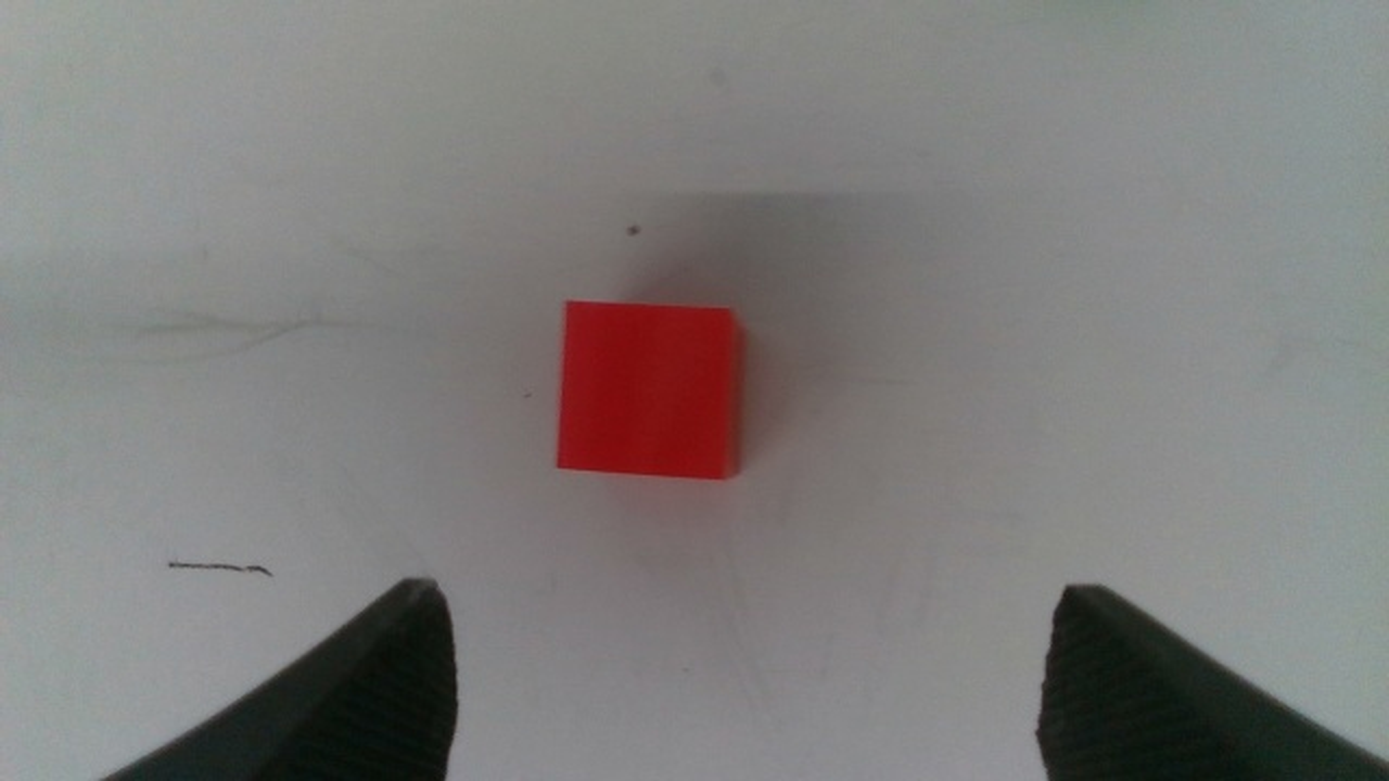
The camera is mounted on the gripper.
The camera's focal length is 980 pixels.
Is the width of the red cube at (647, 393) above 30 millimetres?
yes

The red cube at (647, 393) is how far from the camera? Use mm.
284 millimetres

